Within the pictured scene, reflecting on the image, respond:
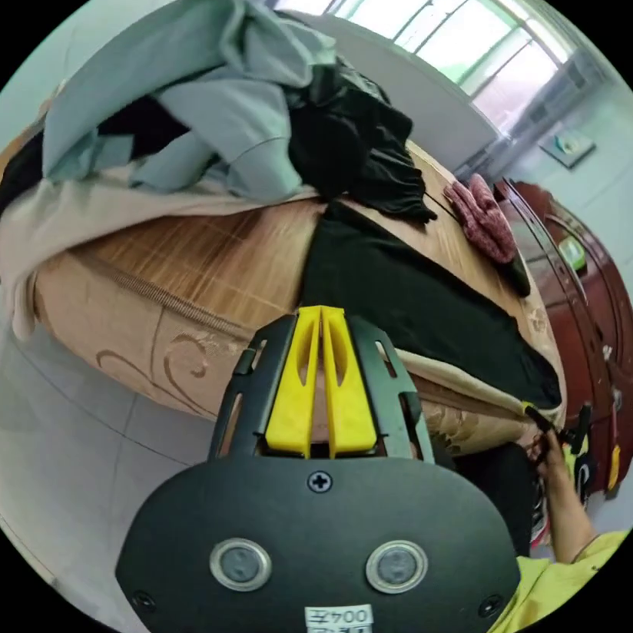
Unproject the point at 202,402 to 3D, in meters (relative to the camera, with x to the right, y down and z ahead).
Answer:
(-0.197, 0.147, 0.327)

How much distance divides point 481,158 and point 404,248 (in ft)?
10.633

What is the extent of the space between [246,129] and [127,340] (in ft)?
1.240

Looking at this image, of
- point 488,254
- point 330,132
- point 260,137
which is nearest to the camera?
point 260,137

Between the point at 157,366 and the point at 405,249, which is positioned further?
the point at 405,249

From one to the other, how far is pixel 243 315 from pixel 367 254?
0.317m

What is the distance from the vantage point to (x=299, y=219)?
0.459m

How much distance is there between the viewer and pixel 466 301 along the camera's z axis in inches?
24.99

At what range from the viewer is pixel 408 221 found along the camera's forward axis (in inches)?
26.97

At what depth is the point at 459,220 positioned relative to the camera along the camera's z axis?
0.993m

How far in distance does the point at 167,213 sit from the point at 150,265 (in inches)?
3.94

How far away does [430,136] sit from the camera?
2.011m

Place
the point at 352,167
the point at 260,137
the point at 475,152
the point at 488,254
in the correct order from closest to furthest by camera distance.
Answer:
the point at 260,137 < the point at 352,167 < the point at 488,254 < the point at 475,152

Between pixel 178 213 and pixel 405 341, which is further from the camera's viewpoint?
pixel 405 341

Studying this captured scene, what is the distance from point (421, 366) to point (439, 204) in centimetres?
99.4

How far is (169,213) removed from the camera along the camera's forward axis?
11.83 inches

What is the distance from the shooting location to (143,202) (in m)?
0.264

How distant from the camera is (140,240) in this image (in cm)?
28.0

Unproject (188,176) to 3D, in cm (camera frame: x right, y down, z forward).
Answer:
(-23.2, -25.0, 30.1)

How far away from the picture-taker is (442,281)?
0.606 metres

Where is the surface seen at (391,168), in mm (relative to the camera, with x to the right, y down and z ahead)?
(258, -512, 619)

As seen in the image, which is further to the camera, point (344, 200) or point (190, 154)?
point (344, 200)

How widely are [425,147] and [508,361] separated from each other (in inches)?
116.62
